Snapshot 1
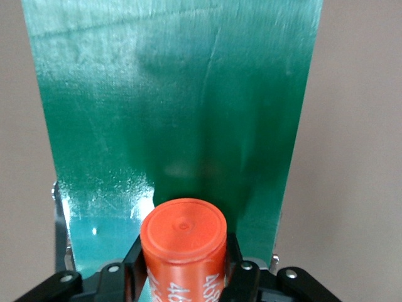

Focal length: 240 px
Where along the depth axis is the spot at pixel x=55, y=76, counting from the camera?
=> The camera is separated from the spot at pixel x=55, y=76 by 134 millimetres.
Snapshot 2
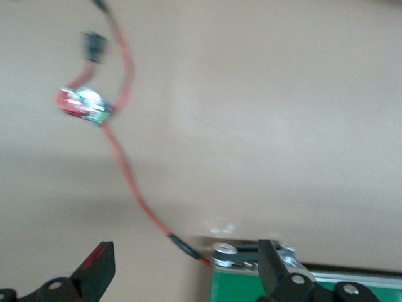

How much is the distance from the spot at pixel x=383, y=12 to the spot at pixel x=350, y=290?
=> From the spot at pixel x=383, y=12 to the spot at pixel x=350, y=290 it is 468 millimetres.
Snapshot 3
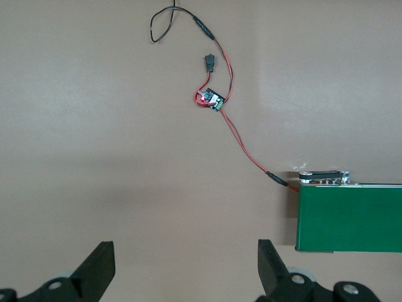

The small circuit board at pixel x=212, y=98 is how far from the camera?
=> The small circuit board at pixel x=212, y=98 sits 565 millimetres from the camera.
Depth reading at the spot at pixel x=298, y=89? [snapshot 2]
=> Along the camera's viewing axis, the spot at pixel x=298, y=89 is 379 millimetres out.
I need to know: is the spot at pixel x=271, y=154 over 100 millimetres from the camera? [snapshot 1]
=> Yes
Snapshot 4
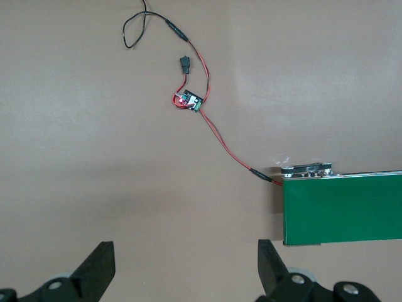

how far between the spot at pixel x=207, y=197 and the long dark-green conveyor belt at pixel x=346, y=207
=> The estimated distance from the long dark-green conveyor belt at pixel x=346, y=207 to the spot at pixel x=207, y=197 is 312 millimetres.
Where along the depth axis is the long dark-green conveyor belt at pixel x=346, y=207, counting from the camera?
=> The distance from the camera to the long dark-green conveyor belt at pixel x=346, y=207 comes out to 532 millimetres.
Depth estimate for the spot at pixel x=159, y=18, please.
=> Judging by eye, the spot at pixel x=159, y=18 is 556 millimetres from the camera.
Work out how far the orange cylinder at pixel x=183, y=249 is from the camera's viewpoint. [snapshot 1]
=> The orange cylinder at pixel x=183, y=249 sits 113 millimetres from the camera.
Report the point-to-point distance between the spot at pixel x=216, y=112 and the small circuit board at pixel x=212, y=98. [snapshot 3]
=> Taking depth into account, the spot at pixel x=216, y=112 and the small circuit board at pixel x=212, y=98 are 34 millimetres apart.
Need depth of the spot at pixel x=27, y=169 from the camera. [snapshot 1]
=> The spot at pixel x=27, y=169 sits 234 millimetres from the camera.
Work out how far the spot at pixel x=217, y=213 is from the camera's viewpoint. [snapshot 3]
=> The camera is separated from the spot at pixel x=217, y=213 by 608 millimetres.
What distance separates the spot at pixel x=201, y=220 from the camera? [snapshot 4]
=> The depth of the spot at pixel x=201, y=220 is 612 millimetres.
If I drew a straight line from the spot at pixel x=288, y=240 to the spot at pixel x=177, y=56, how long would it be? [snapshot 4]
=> Straight-line distance, the spot at pixel x=288, y=240 to the spot at pixel x=177, y=56: 491 millimetres.
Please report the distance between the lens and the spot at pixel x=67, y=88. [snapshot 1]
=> The distance from the camera to the spot at pixel x=67, y=88 is 136 millimetres.
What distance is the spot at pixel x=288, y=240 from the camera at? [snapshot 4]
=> The camera sees the spot at pixel x=288, y=240 at a depth of 545 millimetres.
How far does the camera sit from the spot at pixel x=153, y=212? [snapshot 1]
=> The spot at pixel x=153, y=212 is at a depth of 135 millimetres.
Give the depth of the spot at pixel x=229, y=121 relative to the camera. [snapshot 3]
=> The depth of the spot at pixel x=229, y=121 is 580 millimetres.
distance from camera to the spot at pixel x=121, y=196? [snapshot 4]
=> Seen from the camera, the spot at pixel x=121, y=196 lies at a depth of 607 millimetres.
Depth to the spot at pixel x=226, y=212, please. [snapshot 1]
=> Relative to the camera, the spot at pixel x=226, y=212 sits at a depth of 164 millimetres.
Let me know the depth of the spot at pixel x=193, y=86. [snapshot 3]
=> The spot at pixel x=193, y=86 lies at roughly 572 millimetres from the camera.
